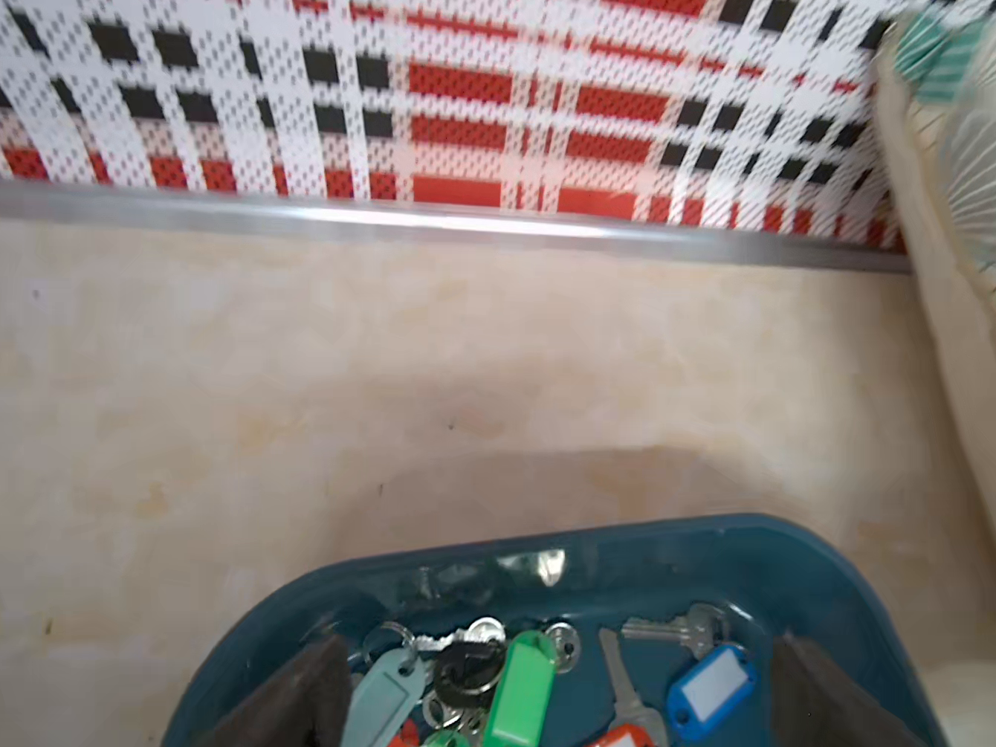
With the camera's leftward direction counted as positive, is the sideways correction the gripper needs to line up with the blue tag near column 707, row 693 negative or positive? Answer: Negative.
To drag the blue tag near column 707, row 693 toward the middle of the image, which side of it do you hold, left or right? Answer: Left.
